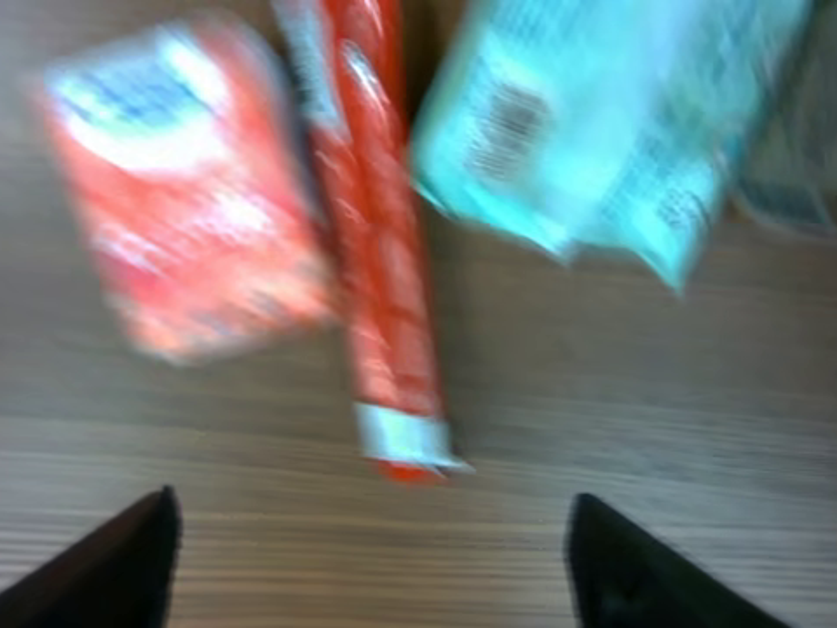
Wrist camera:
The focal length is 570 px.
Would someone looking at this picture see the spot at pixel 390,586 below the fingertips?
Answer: Yes.
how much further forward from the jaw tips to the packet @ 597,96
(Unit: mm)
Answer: The packet @ 597,96 is 73 mm ahead.
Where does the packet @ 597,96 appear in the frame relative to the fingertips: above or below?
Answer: The packet @ 597,96 appears above the fingertips in the frame.
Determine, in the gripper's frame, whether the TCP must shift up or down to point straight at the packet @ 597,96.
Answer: Move the gripper up.
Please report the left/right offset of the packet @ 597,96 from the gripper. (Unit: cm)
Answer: It comes to 5.3 cm to the right.
